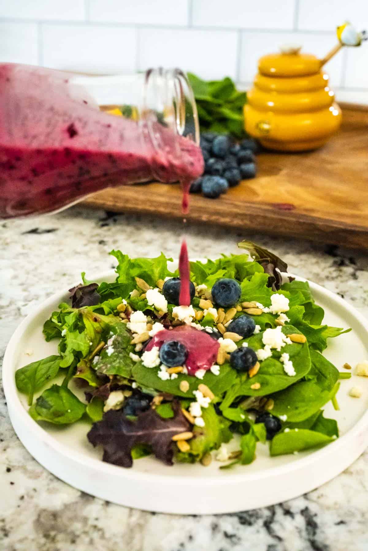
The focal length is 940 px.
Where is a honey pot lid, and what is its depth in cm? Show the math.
Location: (289, 63)
Edges: (258, 64), (320, 61)
Span in pixels = sqrt((320 - 258)^2 + (64 - 61)^2) = 62 px
True span ≈ 6.6 cm
Distance from the camera = focal length * true span / span in pixels = 940 * 6.6 / 62 = 100.1 cm
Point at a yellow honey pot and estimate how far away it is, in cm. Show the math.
Location: (292, 103)
Edges: (284, 51), (298, 150)
Span in pixels = sqrt((298 - 284)^2 + (150 - 51)^2) = 100 px
True span ≈ 10.7 cm
Distance from the camera = focal length * true span / span in pixels = 940 * 10.7 / 100 = 100.6 cm
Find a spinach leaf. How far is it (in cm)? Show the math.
Location: (193, 381)
Edges: (132, 377), (234, 381)
Span in pixels = sqrt((234 - 132)^2 + (381 - 377)^2) = 102 px
True span ≈ 7.0 cm
Distance from the camera = focal length * true span / span in pixels = 940 * 7.0 / 102 = 64.5 cm
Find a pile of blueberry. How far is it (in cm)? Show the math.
Location: (224, 163)
Edges: (197, 193), (249, 137)
Span in pixels = sqrt((249 - 197)^2 + (193 - 137)^2) = 76 px
True span ≈ 7.6 cm
Distance from the camera = focal length * true span / span in pixels = 940 * 7.6 / 76 = 94.0 cm
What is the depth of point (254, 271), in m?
0.747
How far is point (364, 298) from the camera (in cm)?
80.5
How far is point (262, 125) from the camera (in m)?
1.010
